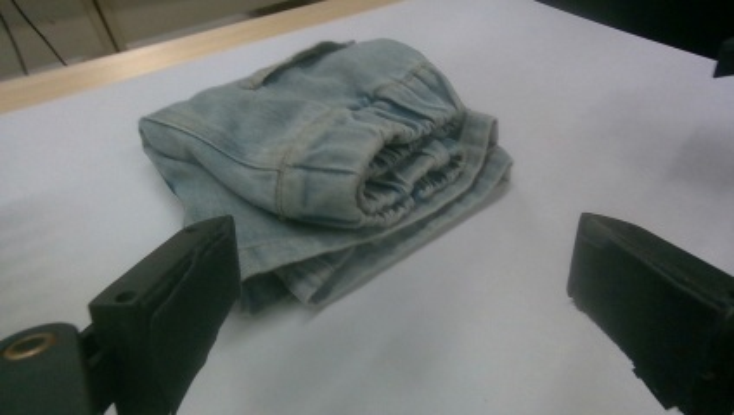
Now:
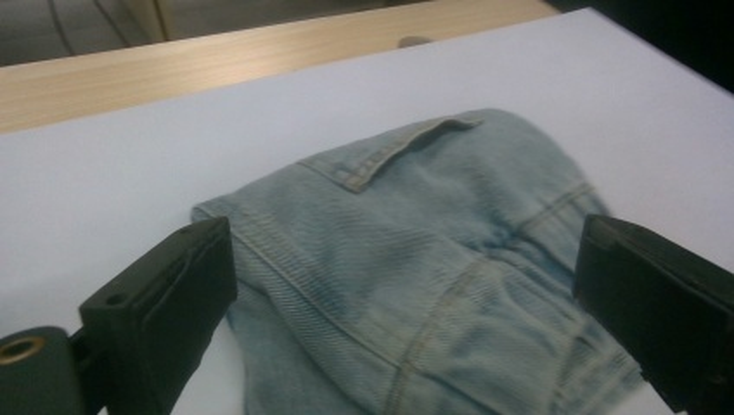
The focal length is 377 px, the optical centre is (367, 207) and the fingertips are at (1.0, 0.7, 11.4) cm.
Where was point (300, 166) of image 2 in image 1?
[215, 85]
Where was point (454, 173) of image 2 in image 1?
[329, 73]
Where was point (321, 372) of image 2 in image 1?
[233, 194]
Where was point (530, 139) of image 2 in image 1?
[388, 45]
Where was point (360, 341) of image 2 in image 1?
[255, 166]
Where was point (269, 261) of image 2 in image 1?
[189, 131]
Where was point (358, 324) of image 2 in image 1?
[254, 158]
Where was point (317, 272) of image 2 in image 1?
[225, 135]
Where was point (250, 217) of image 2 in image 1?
[177, 113]
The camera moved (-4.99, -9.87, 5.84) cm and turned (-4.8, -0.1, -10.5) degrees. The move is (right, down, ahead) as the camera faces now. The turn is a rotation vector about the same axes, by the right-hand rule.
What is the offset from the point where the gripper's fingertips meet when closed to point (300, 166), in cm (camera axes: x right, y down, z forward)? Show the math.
In image 1: (215, 85)
Lens distortion: small
Without the rotation = (215, 85) rotated by (4.8, 0.1, 10.5) degrees = (239, 22)
Parallax in y = 22 - 166 = -144 px
Pixels from centre = 22 - 207 = -185 px
Depth = (focal length * move down - pixels from centre * move ahead) / parallax = (377 * (-9.87) - (-185) * 5.84) / (-144) = (-3720.99 - (-1080.4)) / (-144) = -2640.59 / (-144) = 18.3 cm
Right of the camera = (x - centre x) * depth / focal length = (300 - 367) * 18.3 / 377 = -3.3 cm
Down from the camera = (y - centre y) * depth / focal length = (166 - 207) * 18.3 / 377 = -2.0 cm
From the fingertips = (right, down, depth) - fingertips = (-3.3, -2.0, 18.3) - (1.0, 0.7, 11.4) = (-4.3, -2.7, 6.9) cm
Between the fingers? no
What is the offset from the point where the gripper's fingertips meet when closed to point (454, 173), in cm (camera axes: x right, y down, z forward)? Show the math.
In image 1: (329, 73)
Lens distortion: small
Without the rotation = (329, 73) rotated by (4.8, 0.1, 10.5) degrees = (357, 32)
Parallax in y = 32 - 173 = -141 px
Pixels from centre = 32 - 207 = -175 px
Depth = (focal length * move down - pixels from centre * move ahead) / parallax = (377 * (-9.87) - (-175) * 5.84) / (-141) = (-3720.99 - (-1022)) / (-141) = -2698.99 / (-141) = 19.1 cm
Right of the camera = (x - centre x) * depth / focal length = (454 - 367) * 19.1 / 377 = 4.4 cm
Down from the camera = (y - centre y) * depth / focal length = (173 - 207) * 19.1 / 377 = -1.7 cm
From the fingertips = (right, down, depth) - fingertips = (4.4, -1.7, 19.1) - (1.0, 0.7, 11.4) = (3.4, -2.4, 7.7) cm
Between the fingers? no
